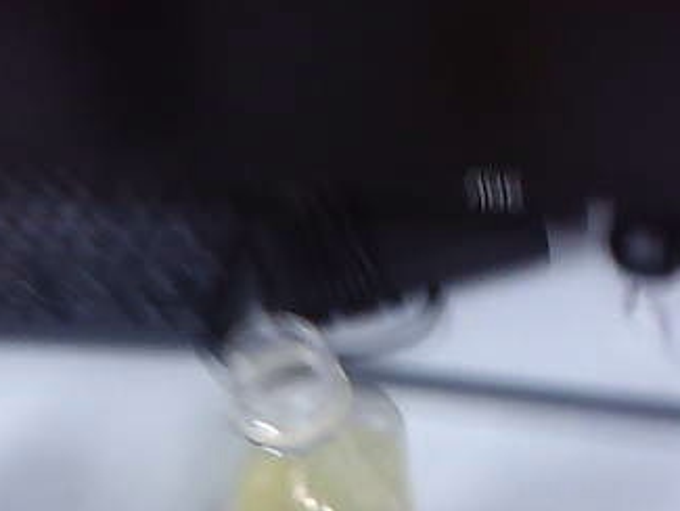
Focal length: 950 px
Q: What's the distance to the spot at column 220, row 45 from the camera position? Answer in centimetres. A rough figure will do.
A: It's 39 centimetres away.
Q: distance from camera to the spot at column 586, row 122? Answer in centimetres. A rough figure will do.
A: 38 centimetres.
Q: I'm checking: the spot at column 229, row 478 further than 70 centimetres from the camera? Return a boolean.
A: False
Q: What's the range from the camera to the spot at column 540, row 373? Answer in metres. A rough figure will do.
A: That's 0.46 metres.
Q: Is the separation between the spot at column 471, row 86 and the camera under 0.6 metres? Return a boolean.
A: True
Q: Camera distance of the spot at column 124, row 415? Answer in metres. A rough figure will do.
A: 0.47 metres, roughly.
